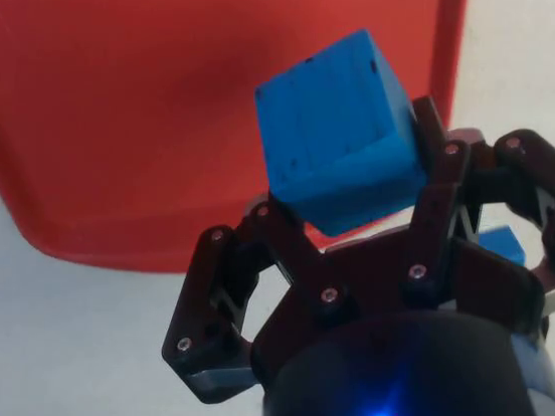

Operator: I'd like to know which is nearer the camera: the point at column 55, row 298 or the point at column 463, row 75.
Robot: the point at column 463, row 75
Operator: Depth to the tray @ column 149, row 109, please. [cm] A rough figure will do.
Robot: about 34 centimetres
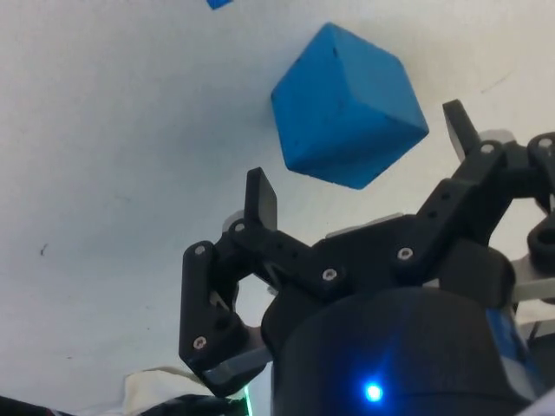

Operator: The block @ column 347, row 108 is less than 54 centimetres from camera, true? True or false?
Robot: true
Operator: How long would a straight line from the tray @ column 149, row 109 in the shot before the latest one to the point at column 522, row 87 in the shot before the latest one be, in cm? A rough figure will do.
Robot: about 22 centimetres
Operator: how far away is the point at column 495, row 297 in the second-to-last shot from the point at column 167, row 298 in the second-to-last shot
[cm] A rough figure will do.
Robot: about 35 centimetres
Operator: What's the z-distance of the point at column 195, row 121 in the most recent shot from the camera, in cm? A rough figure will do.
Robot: about 28 centimetres
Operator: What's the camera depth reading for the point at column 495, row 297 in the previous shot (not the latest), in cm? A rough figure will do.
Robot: about 13 centimetres
